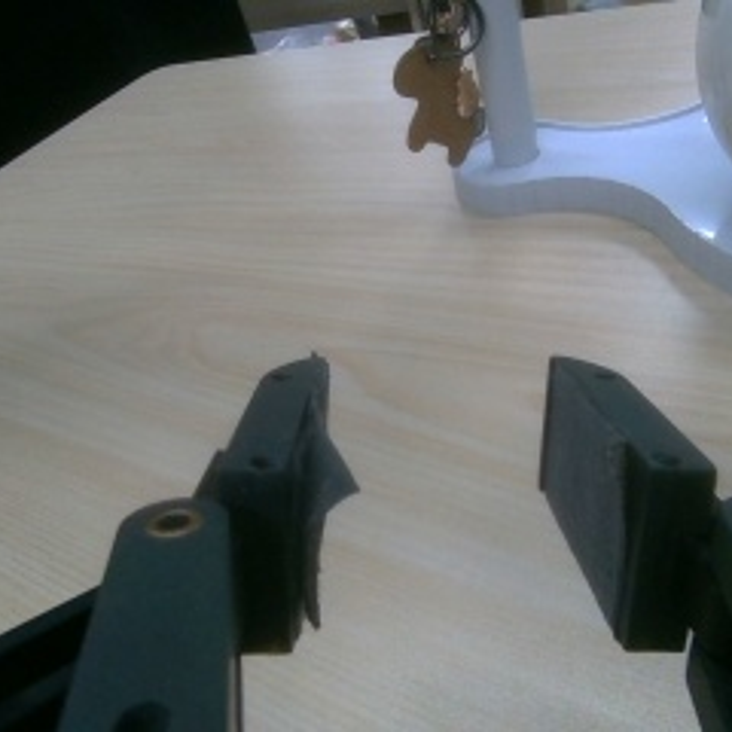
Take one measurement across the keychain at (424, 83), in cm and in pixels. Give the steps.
Physical span ≈ 3.2 cm
Opposite edges: (394, 83), (474, 83)
Span in the image = 474 − 394 = 80 px
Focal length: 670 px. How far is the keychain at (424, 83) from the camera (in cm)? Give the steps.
Depth = focal length × physical span / span in the image = 670 × 3.2 / 80 = 26.8 cm
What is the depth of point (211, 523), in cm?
6.9
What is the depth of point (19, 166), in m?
0.548
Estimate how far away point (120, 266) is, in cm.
35.8
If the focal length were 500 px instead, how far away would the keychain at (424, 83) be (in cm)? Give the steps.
Depth = focal length × physical span / span in the image = 500 × 3.2 / 80 = 20.0 cm
